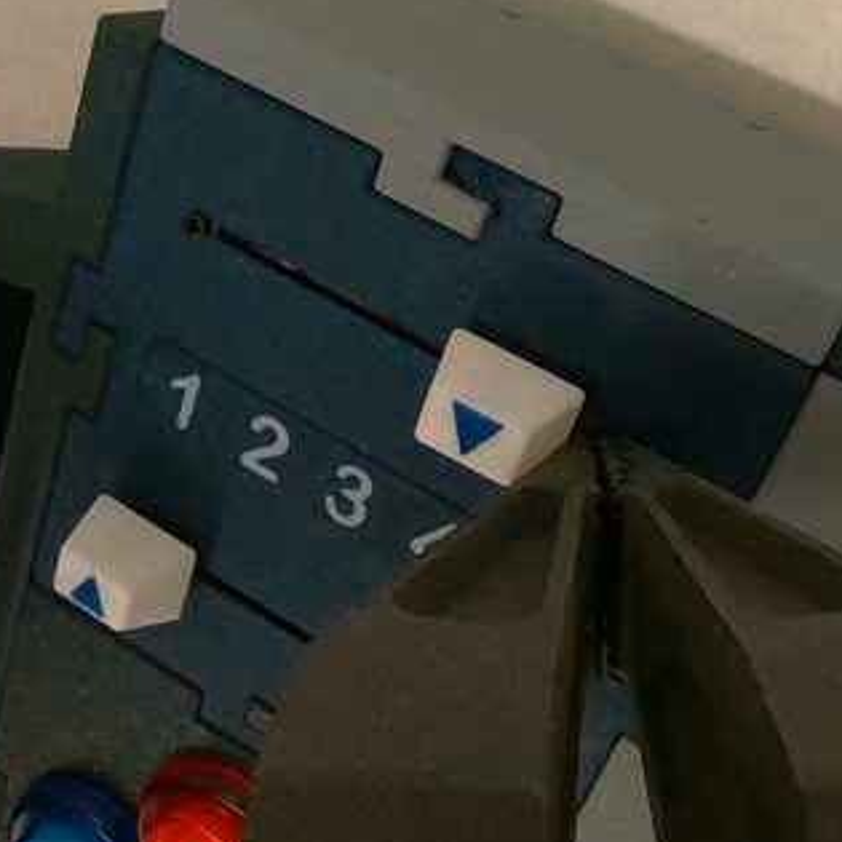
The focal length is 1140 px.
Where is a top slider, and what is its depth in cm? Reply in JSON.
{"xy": [498, 407], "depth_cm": 14.2}
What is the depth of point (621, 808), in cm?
16.5
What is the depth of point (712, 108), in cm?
18.7
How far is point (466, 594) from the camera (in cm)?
9.3
